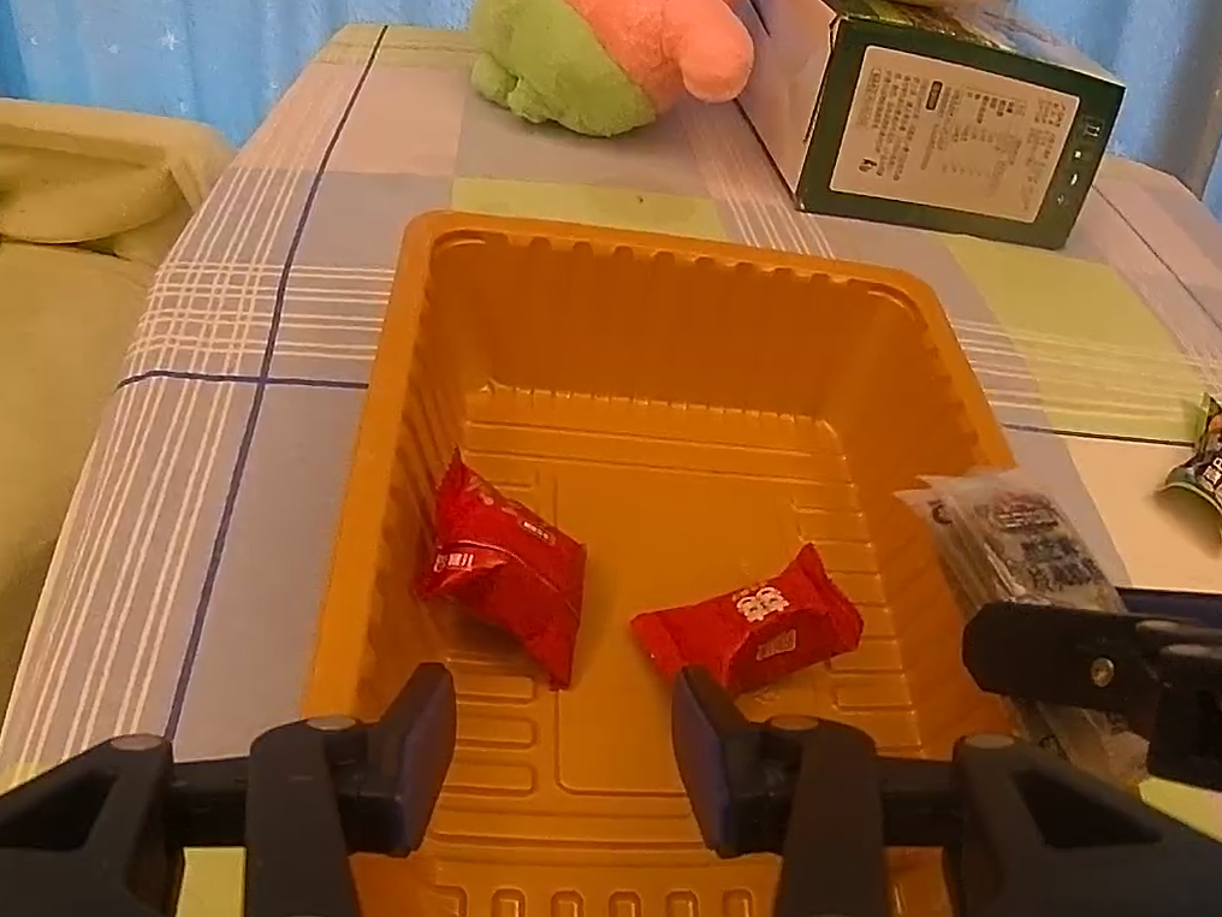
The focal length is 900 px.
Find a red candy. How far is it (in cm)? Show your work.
Pixel: (515, 569)
Edge pixels: (479, 617), (543, 521)
Apparent size = sqrt((543 - 479)^2 + (617 - 521)^2) = 115 px
Physical size ≈ 3.4 cm
Depth = focal length * physical size / apparent size = 900 * 3.4 / 115 = 26.6 cm
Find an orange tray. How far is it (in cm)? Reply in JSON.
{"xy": [695, 407], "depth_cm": 37.4}
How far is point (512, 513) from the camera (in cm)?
26.7
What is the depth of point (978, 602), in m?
0.182
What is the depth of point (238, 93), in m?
0.996
